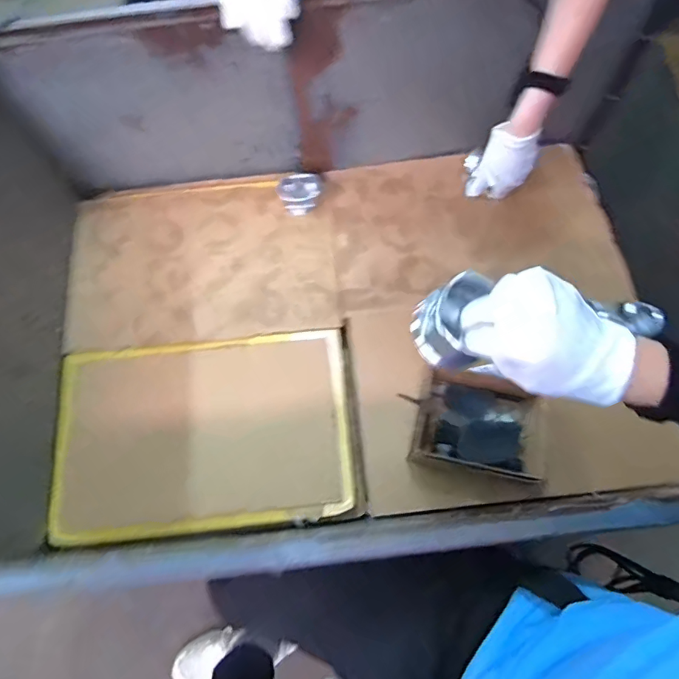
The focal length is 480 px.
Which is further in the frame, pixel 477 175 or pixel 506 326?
pixel 477 175

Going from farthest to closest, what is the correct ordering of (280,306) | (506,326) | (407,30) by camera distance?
(280,306) > (407,30) > (506,326)

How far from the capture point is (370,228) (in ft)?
2.992

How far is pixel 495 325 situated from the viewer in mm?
383

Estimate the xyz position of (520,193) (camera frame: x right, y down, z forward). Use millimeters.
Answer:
(350, -282, 921)

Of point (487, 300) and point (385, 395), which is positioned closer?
point (487, 300)

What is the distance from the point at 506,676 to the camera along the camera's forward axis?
1.283 ft

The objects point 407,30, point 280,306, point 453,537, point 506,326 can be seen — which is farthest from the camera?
point 280,306

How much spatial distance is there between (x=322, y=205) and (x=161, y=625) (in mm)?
978

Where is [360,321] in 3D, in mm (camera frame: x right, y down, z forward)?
(38, -32, 864)

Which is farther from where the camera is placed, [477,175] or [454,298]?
[477,175]

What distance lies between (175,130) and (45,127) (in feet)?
0.683

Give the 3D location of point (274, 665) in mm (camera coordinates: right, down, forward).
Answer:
(-114, 572, 836)

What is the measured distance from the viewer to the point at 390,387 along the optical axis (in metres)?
0.840

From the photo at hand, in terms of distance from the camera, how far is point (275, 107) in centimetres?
84.3

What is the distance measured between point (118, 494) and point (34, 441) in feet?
0.536

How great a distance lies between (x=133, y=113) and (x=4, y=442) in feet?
1.887

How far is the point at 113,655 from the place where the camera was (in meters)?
1.005

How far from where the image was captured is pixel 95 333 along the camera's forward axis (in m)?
0.876

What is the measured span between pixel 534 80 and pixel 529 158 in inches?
4.14

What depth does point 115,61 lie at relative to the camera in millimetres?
750

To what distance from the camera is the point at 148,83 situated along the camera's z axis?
793 millimetres

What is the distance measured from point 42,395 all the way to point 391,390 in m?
0.592
